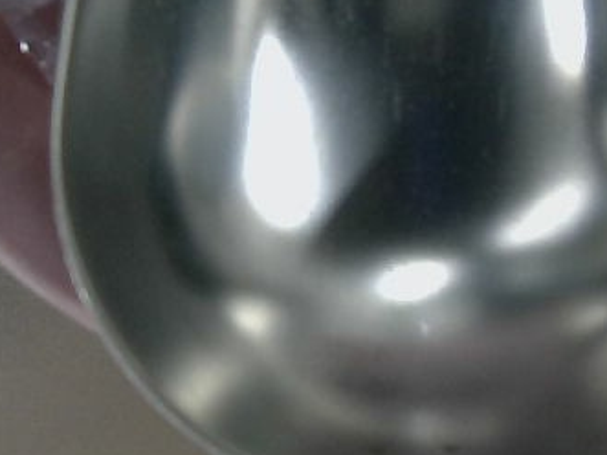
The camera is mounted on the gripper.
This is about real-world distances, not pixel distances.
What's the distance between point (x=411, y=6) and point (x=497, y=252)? 3.5 cm
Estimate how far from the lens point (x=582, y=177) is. 11.7 cm
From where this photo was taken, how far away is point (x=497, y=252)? 11.5 cm
